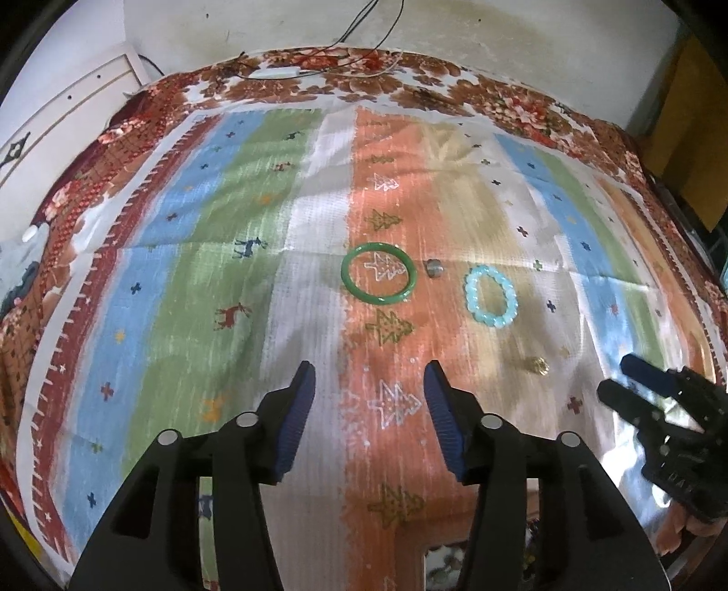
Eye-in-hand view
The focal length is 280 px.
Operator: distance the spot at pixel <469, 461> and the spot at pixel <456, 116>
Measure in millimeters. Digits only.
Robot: 687
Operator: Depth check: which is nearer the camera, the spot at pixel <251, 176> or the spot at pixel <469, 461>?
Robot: spot at pixel <469, 461>
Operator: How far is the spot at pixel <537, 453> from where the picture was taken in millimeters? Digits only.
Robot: 63
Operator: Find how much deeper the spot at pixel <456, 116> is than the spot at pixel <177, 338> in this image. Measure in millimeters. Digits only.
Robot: 321
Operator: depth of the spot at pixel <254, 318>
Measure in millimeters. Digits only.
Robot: 229
